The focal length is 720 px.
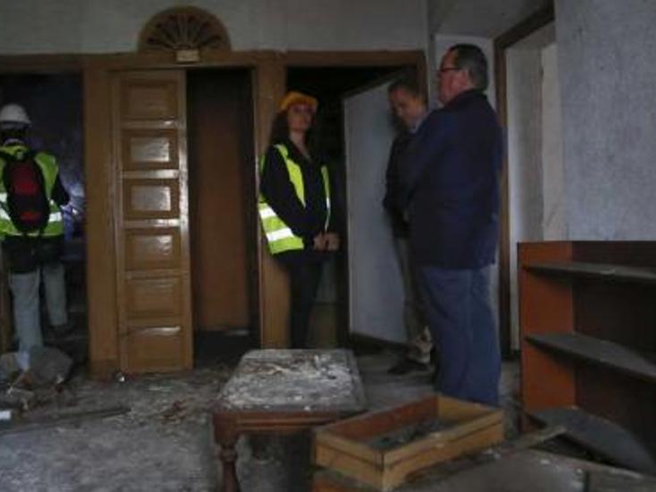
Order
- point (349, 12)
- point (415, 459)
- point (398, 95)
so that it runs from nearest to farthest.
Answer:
1. point (415, 459)
2. point (398, 95)
3. point (349, 12)

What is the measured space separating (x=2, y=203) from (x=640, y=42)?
3.30 metres

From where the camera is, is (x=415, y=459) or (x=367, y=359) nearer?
(x=415, y=459)

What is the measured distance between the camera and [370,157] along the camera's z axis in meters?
4.86

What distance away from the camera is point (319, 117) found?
5.51 meters

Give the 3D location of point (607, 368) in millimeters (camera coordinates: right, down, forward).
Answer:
(978, 429, 2585)

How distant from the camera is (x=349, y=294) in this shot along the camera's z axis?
17.1 ft

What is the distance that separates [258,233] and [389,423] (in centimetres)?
281

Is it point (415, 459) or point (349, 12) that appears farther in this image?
point (349, 12)

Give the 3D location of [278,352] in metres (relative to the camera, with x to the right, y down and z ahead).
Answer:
(-0.19, 0.42, 2.83)

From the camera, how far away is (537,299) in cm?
290

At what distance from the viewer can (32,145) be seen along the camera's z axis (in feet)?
22.2

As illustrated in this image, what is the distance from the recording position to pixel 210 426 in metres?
3.19

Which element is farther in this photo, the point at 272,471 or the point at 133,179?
the point at 133,179

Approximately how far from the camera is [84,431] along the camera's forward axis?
3170 mm

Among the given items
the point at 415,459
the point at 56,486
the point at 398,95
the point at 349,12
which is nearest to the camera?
the point at 415,459

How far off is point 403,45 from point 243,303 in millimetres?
2490

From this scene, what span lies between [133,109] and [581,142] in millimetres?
2688

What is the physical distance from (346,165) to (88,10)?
1990 mm

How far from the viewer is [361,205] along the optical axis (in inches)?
197

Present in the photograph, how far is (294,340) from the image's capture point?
4.24 meters

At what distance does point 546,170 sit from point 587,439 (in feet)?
7.37

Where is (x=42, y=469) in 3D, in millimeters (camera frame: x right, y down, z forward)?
(-1082, 845, 2693)
